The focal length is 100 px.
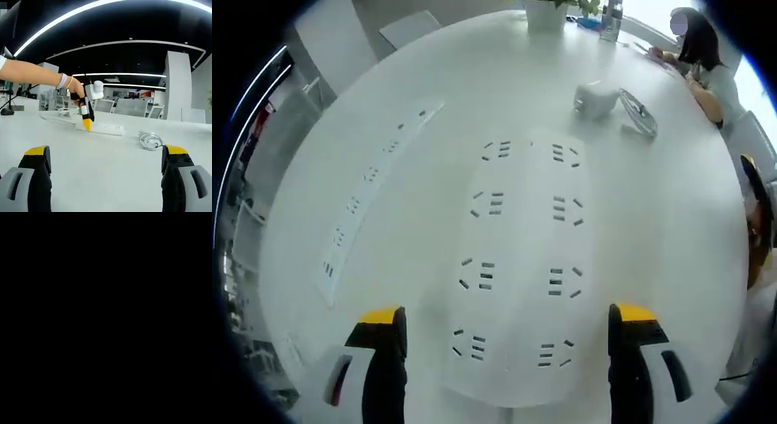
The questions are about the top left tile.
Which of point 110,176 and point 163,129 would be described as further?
point 163,129

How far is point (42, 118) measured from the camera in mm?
509

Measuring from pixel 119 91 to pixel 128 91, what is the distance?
470mm

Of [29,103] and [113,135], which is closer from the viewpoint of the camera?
[113,135]

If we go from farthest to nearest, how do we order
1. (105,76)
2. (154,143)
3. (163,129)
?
(105,76) > (163,129) > (154,143)

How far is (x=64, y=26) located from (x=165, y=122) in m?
3.218

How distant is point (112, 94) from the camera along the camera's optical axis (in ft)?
17.225

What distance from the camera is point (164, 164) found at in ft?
0.237

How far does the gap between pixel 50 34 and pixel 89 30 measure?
4.390 feet

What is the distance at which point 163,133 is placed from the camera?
0.470 metres

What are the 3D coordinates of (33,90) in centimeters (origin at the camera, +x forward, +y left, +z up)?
(422.3, 374.6, 75.5)

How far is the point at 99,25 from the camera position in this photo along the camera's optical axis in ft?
6.866

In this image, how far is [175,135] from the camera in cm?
44.1

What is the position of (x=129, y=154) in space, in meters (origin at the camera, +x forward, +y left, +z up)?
(0.248, -0.064, -0.133)

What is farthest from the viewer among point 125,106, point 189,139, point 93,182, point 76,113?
point 125,106

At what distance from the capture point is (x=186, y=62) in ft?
7.351

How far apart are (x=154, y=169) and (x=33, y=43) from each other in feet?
14.892

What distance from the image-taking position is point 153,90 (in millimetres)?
4712

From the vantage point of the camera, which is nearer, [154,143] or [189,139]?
[154,143]

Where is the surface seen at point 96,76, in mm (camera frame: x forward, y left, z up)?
(5300, 504, 1561)

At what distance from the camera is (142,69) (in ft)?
13.794

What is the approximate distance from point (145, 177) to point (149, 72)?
192.53 inches

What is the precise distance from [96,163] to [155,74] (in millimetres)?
4902
